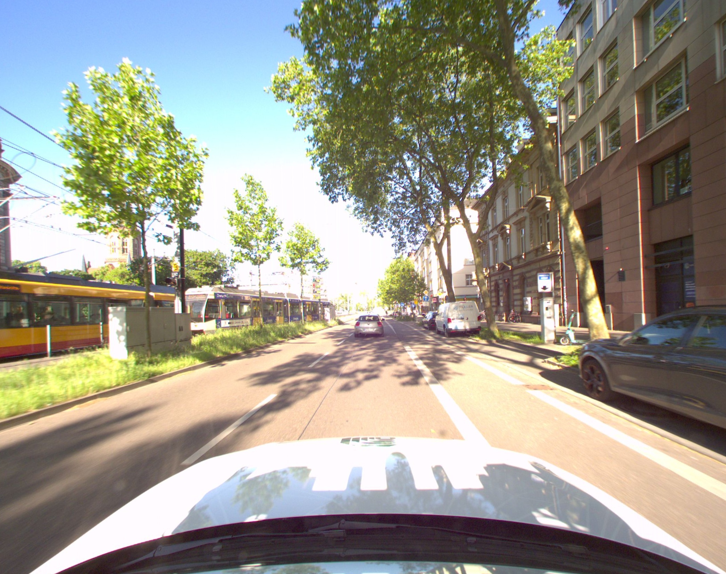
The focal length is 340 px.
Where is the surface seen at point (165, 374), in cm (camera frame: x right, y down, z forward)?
(-477, 210, 797)

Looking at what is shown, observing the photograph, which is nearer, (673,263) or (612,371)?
(612,371)

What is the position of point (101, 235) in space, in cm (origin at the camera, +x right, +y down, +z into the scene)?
(-833, -158, 1079)

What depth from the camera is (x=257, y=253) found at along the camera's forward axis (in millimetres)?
18929

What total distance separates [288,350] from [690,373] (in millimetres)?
11908

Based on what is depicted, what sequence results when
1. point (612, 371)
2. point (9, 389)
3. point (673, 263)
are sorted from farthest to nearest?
point (673, 263) > point (9, 389) > point (612, 371)

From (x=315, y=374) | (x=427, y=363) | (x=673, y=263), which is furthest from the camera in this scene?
(x=673, y=263)

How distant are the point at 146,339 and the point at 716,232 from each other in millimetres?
18897

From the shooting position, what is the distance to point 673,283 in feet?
46.3

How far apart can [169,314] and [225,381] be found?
6.49 metres

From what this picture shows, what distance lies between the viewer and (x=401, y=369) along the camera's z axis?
853 cm

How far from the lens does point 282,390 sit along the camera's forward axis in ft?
21.3

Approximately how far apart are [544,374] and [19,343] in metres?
17.5

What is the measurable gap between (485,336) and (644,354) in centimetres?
1155

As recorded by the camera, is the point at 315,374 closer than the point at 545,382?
No

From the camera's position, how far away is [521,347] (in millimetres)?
12283

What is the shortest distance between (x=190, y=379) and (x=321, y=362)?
143 inches

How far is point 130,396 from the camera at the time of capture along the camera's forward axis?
6198mm

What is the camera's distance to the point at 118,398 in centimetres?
605

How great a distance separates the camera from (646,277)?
14942 mm

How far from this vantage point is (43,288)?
1343 cm

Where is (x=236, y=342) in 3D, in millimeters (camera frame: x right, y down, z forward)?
(-4898, 2113, 12806)

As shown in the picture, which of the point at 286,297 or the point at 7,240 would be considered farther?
the point at 7,240
